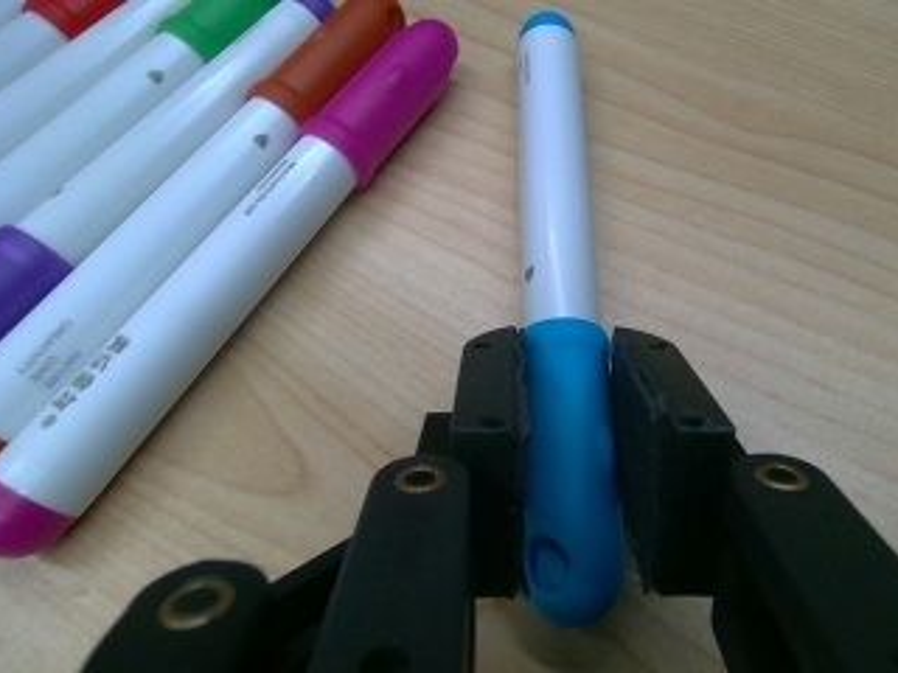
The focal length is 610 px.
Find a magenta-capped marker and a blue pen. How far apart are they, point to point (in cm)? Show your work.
Magenta-capped marker: at (369, 116), depth ~ 13.0 cm
Blue pen: at (571, 500), depth ~ 8.0 cm
Offset across the image ~ 7.9 cm
Depth offset = 13.0 - 8.0 = 5.0 cm
Total distance = sqrt(offset across the image**2 + depth offset**2) = sqrt(7.9**2 + 5.0**2) = 9.3 cm
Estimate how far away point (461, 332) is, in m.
0.123
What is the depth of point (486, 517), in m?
0.071
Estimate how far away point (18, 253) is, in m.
0.112
